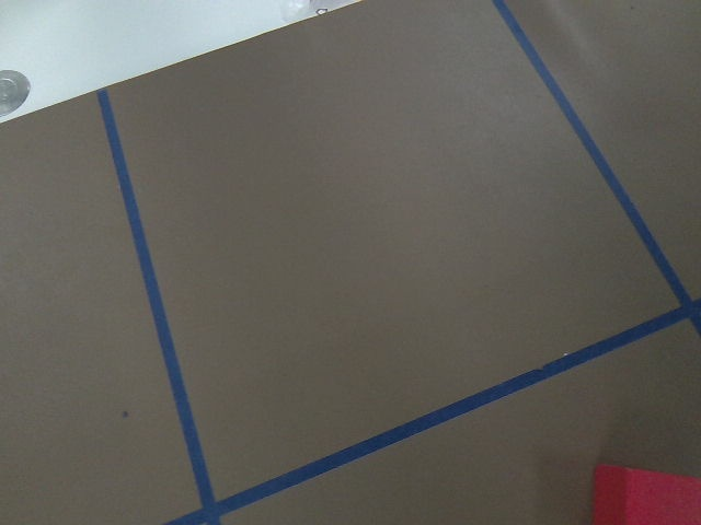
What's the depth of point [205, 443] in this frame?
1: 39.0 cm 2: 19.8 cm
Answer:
1
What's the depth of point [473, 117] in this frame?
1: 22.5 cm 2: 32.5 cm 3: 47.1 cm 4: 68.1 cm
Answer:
3
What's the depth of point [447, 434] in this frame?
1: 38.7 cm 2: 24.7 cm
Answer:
1
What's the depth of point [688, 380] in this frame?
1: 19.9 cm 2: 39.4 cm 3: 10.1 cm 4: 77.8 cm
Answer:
2
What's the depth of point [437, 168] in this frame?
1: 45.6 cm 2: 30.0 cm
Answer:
1
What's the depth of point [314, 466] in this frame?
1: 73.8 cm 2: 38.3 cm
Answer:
2
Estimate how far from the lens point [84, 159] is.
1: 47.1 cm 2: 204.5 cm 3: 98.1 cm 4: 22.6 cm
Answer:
1
